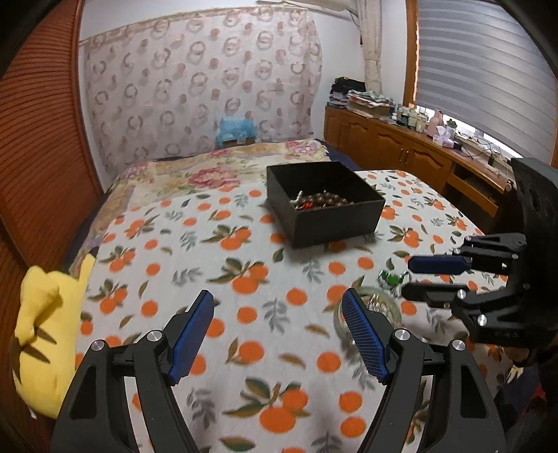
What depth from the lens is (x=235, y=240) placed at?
0.895 feet

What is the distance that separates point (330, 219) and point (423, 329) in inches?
6.55

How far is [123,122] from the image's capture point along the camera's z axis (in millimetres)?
1378

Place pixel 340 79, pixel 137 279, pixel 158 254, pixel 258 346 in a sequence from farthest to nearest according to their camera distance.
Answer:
pixel 340 79 → pixel 158 254 → pixel 137 279 → pixel 258 346

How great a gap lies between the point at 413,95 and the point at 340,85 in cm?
74.5

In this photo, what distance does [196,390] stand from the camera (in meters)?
0.14

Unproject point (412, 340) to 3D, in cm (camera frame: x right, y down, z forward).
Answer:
(5.3, 4.1, 6.6)

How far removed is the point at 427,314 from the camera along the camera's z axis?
18.8 centimetres

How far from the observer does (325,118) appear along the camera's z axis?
2.08 meters

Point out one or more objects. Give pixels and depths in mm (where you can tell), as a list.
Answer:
- bed (195, 181): 1024 mm
- yellow plush toy (45, 331)
- green trinket (392, 279): 220 mm
- open black box (335, 227): 255 mm
- white blanket (216, 265): 241 mm
- orange-print blanket (265, 314): 196 mm

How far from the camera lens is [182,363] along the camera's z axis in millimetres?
67

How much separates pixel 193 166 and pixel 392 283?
49.43 inches

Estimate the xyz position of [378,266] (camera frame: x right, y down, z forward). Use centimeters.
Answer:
(12.2, 3.6, 24.2)

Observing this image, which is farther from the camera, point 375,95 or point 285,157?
point 375,95

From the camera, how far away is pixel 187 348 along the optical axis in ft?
0.25

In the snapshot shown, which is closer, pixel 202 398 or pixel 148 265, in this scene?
pixel 202 398

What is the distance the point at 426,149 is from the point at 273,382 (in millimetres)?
1546

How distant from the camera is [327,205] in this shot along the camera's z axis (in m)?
0.29
